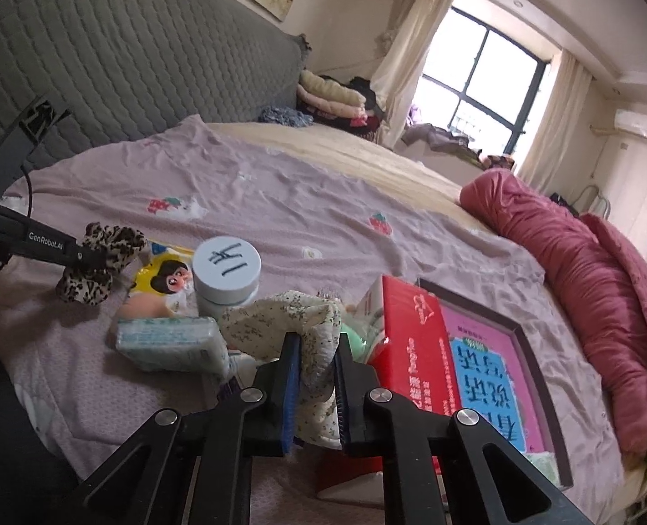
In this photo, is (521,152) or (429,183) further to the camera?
(521,152)

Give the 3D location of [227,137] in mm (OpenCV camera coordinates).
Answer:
(-270, -357, 710)

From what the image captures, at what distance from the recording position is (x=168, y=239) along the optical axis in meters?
0.309

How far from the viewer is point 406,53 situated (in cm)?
213.3

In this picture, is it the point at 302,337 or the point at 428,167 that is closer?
the point at 302,337

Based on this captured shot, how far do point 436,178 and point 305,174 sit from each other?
1138 millimetres

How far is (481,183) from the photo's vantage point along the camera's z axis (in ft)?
3.466

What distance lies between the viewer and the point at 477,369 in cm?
30.7

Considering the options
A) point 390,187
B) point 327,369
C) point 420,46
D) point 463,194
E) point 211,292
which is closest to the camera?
point 327,369

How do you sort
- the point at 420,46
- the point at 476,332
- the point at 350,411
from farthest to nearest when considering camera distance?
the point at 420,46 > the point at 476,332 > the point at 350,411

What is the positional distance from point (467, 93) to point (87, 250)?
13.102 ft

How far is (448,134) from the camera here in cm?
264.3

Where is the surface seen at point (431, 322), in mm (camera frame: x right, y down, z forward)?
(91, 50, 220)

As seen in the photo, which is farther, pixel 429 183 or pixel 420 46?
pixel 420 46

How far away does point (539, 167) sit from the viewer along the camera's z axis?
233.2cm

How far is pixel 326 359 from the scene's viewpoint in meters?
0.107

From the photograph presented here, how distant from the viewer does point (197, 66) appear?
2.337 ft

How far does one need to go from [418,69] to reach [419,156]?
3.132 ft

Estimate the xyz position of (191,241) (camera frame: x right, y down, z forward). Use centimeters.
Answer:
(-16.4, -2.7, 32.3)

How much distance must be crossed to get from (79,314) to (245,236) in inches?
9.27

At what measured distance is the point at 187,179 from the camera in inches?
18.34

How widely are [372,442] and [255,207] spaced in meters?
0.452

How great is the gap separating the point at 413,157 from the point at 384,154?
4.796 ft
